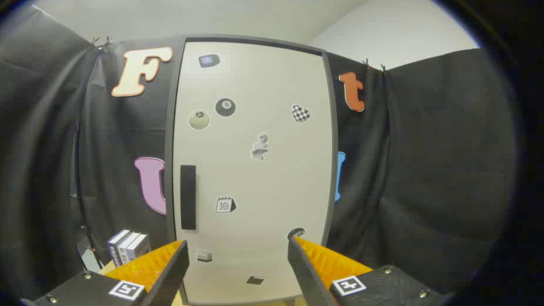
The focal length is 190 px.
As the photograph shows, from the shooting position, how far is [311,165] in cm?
41.5

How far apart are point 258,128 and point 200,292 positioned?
48.9cm

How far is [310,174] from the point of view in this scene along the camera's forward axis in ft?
1.360

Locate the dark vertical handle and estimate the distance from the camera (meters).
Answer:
[187, 197], 0.339 meters

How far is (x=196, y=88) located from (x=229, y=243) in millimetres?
383

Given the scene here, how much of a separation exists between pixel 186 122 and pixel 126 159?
52.4 centimetres

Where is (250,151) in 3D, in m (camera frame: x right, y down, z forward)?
(-0.042, -0.004, 0.381)

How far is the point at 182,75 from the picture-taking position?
0.348 meters

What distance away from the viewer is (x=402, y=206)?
32.92 inches

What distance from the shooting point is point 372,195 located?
0.973m

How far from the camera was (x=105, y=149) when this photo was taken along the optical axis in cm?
60.2

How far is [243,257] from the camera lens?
0.376 meters

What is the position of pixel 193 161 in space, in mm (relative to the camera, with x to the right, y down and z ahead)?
(-151, 17, 350)

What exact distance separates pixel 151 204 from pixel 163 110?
1.504 ft

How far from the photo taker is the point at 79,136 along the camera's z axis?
548 millimetres

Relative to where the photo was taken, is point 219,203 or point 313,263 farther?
point 219,203

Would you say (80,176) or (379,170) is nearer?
(80,176)

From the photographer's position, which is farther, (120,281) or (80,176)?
(80,176)

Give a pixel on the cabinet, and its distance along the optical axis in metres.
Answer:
(256, 170), 0.383 metres
